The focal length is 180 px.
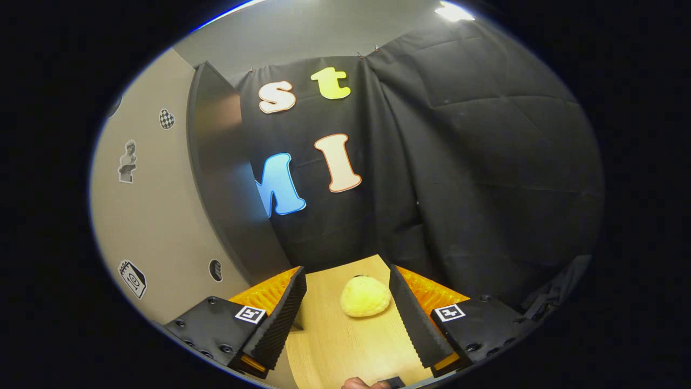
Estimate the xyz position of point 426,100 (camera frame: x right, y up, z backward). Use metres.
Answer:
(0.351, 0.486, -0.582)

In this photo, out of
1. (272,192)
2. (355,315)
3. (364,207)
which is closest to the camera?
(355,315)

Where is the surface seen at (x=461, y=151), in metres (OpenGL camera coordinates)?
(0.444, 0.206, -0.535)

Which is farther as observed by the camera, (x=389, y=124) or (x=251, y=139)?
(x=389, y=124)

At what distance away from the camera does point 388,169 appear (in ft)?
2.772

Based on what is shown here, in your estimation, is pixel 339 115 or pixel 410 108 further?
pixel 339 115

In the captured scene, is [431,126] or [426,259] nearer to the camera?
[431,126]

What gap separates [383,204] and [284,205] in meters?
0.490

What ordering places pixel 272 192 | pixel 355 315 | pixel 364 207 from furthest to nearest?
pixel 364 207 → pixel 272 192 → pixel 355 315

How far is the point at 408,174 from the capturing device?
0.807 m

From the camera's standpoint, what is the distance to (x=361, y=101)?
83.1 centimetres

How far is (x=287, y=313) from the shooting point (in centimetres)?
8.4

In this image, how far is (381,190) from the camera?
86.7cm

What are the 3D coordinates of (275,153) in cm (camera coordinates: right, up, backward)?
(-33.5, 24.4, -74.2)

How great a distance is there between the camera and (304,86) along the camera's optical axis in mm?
749

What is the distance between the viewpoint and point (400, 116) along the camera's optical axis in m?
0.746

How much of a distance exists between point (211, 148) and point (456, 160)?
0.785 m

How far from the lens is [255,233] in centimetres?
42.1

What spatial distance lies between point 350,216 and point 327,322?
57.1 cm

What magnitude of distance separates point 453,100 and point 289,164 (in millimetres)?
786

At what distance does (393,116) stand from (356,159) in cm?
33.5

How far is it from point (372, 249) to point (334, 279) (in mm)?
318

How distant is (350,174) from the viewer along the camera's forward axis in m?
0.844
